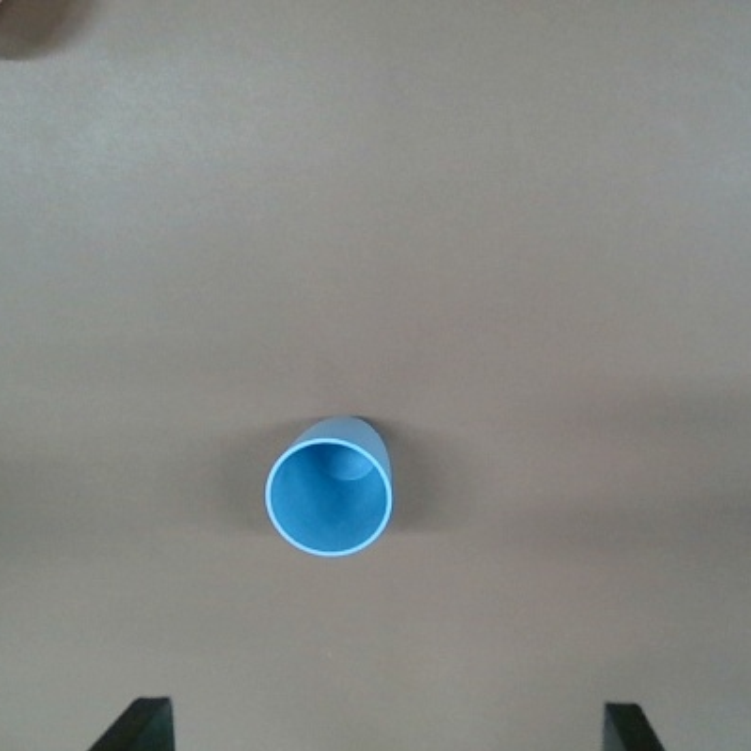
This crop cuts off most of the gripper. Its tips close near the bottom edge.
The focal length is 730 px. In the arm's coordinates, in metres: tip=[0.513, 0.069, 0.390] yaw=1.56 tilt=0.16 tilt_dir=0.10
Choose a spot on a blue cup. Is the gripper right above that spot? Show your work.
Blue cup: at (332, 480)
Where the gripper would land: (413, 392)
Error right in the image ≈ -0.062 m
Error up in the image ≈ -0.065 m
Image right, in the arm's axes = (cos(yaw), sin(yaw)) = (cos(1.56), sin(1.56)) = (0.011, 1.000)
Image up, in the arm's axes = (-sin(yaw), cos(yaw)) = (-1.000, 0.011)
Move = error right · image right + error up · image up = -0.062 · (0.011, 1.000) + (-0.065) · (-1.000, 0.011) = (0.064, -0.063) m
New position = tip + move = (0.513, 0.069) + (0.064, -0.063) = (0.577, 0.006) m
Distance to move = √(0.064² + (-0.063)²) = 0.090 m
Lined up (within 0.02 m)? 0.090 ≥ 0.02, so no
